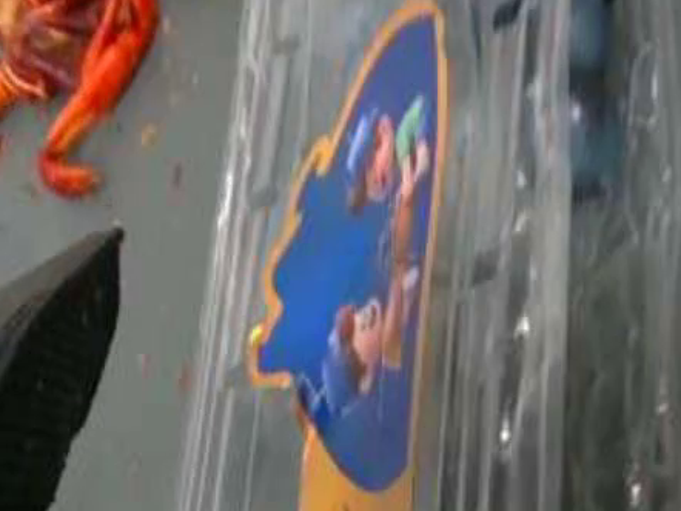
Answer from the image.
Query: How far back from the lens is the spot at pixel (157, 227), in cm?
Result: 26.9 cm
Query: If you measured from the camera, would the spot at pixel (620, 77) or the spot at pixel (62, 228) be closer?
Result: The spot at pixel (620, 77)
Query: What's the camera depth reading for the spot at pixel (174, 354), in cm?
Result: 24.1 cm
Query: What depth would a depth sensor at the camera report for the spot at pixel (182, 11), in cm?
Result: 30.7 cm
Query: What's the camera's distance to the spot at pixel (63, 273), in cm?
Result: 10.4 cm
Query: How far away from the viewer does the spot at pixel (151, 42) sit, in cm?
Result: 31.5 cm
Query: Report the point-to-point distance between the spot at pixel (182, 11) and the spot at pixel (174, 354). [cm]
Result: 12.0 cm
